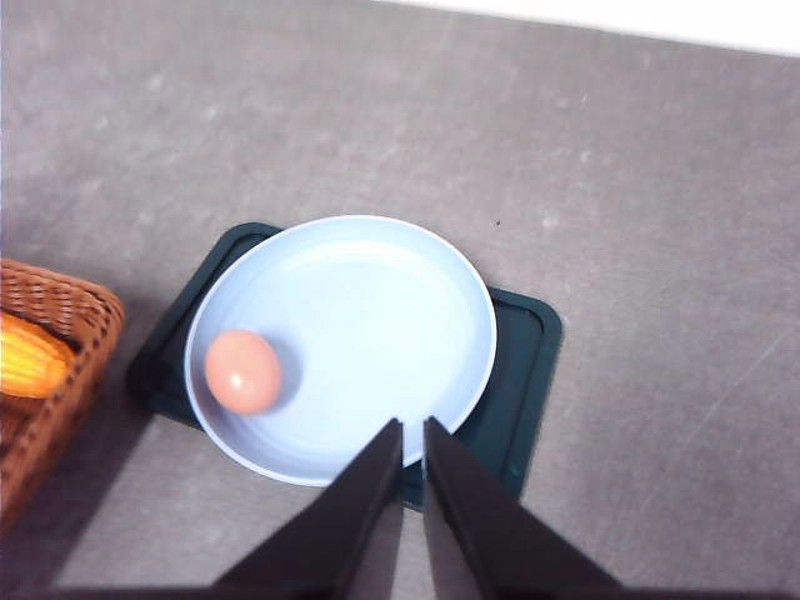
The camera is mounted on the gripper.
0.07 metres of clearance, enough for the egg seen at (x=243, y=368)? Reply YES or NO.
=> YES.
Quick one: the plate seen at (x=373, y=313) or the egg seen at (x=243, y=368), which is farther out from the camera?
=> The plate.
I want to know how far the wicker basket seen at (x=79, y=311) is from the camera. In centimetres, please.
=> Approximately 35.5 centimetres.
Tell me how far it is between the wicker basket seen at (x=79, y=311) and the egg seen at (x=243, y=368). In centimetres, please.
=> Approximately 11.3 centimetres.
